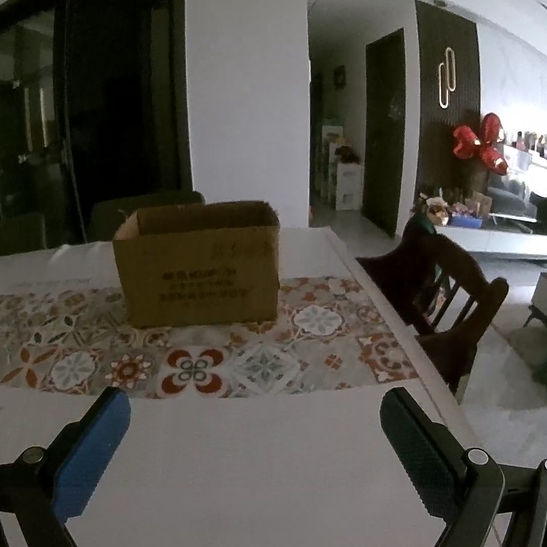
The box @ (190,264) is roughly 0.223 m across.
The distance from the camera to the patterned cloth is 0.435 m.
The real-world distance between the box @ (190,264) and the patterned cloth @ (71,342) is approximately 0.236 m.
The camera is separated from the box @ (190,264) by 0.414 m.
